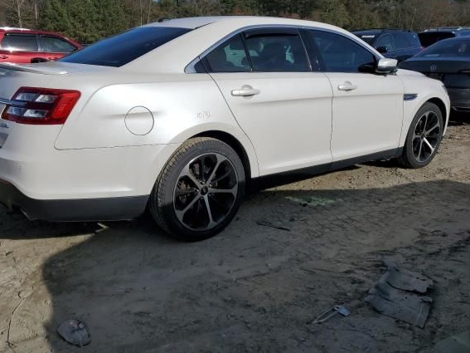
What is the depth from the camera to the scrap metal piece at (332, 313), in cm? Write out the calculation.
Opposite edges: (311, 322), (350, 311)
Actual size across the line of sight: about 22.2 cm
Size in the image = sqrt((350 - 311)^2 + (322 - 311)^2) = 41 px
Focal length: about 470 px
Distance from the camera = focal length * actual size / size in the image = 470 * 22.2 / 41 = 254.5 cm
